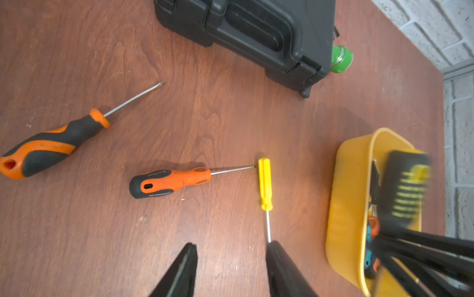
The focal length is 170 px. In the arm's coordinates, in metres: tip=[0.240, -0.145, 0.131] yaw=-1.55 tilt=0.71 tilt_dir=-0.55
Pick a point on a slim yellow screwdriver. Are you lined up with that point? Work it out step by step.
Slim yellow screwdriver: pixel (265, 182)
Spot straight below the gripper: (192, 207)
Offset right in the picture ≈ 0.099 m
Offset up in the picture ≈ 0.027 m
Picture right, in the arm's axes = (cos(yaw), sin(yaw)) = (cos(-1.55), sin(-1.55)) = (0.021, -1.000)
Picture up, in the arm's axes = (-sin(yaw), cos(yaw)) = (1.000, 0.021)
Move = offset right × picture right + offset up × picture up = 0.099 × (0.021, -1.000) + 0.027 × (1.000, 0.021) = (0.029, -0.098) m
New position = tip + move = (0.240, -0.145) + (0.029, -0.098) = (0.269, -0.243) m
Length of the move = √(0.029² + (-0.098)²) = 0.102 m
Lined up (within 0.02 m)? 0.102 ≥ 0.02, so no
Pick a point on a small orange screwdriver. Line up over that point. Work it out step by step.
Small orange screwdriver: pixel (174, 179)
Spot straight below the gripper: (192, 207)
Offset right in the picture ≈ -0.023 m
Offset up in the picture ≈ 0.033 m
Picture right, in the arm's axes = (cos(yaw), sin(yaw)) = (cos(-1.55), sin(-1.55)) = (0.021, -1.000)
Picture up, in the arm's axes = (-sin(yaw), cos(yaw)) = (1.000, 0.021)
Move = offset right × picture right + offset up × picture up = -0.023 × (0.021, -1.000) + 0.033 × (1.000, 0.021) = (0.033, 0.024) m
New position = tip + move = (0.240, -0.145) + (0.033, 0.024) = (0.273, -0.121) m
Length of the move = √(0.033² + 0.024²) = 0.041 m
Already lined up (within 0.02 m)? 0.041 ≥ 0.02, so no
